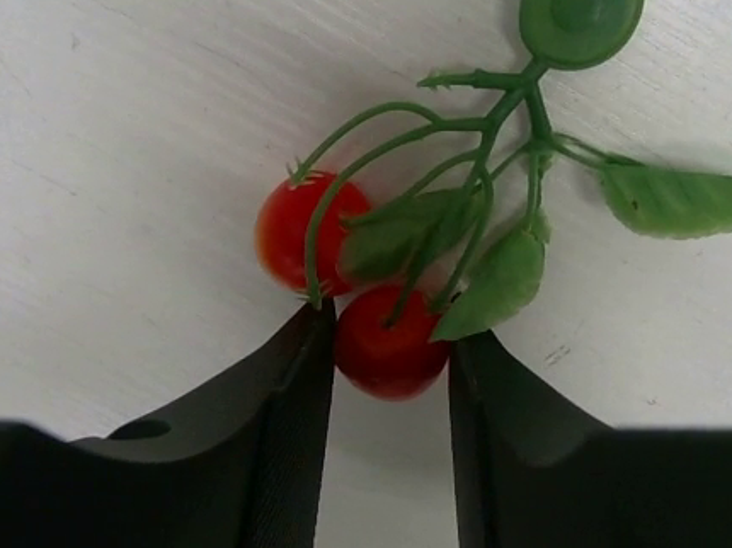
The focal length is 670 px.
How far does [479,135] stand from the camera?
0.126 m

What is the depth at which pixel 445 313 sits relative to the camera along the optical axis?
0.134 metres

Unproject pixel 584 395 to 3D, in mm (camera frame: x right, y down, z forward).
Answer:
(51, 28, 154)

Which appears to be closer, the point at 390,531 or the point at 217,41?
the point at 217,41

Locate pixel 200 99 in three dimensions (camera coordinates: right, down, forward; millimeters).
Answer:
(-33, -35, 135)

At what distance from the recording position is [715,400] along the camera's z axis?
0.485 ft

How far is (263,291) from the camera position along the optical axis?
0.156 m

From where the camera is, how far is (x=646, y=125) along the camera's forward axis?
12.0 centimetres

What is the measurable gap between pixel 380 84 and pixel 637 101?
4.8cm

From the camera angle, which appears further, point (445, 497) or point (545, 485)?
point (445, 497)

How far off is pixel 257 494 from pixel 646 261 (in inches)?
3.78

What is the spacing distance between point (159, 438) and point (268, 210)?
0.226 feet

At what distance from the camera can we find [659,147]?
0.400 ft

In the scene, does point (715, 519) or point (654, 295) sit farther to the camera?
point (654, 295)

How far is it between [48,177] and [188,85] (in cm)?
4.2

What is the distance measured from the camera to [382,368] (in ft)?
0.434

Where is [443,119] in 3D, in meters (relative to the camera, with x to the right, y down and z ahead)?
(0.015, -0.030, 0.126)

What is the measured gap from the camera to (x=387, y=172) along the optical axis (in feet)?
0.439

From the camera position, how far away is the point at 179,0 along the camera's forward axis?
12.6 cm

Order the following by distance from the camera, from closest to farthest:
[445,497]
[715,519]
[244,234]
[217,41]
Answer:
1. [715,519]
2. [217,41]
3. [244,234]
4. [445,497]

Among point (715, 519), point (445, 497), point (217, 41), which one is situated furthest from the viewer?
point (445, 497)

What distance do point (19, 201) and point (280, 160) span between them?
6.3 centimetres
